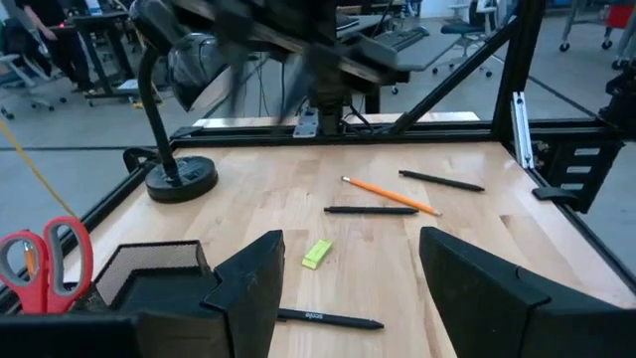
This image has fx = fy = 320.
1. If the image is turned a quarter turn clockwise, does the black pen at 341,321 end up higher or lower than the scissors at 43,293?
lower
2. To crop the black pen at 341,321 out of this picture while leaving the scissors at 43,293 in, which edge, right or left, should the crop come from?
right
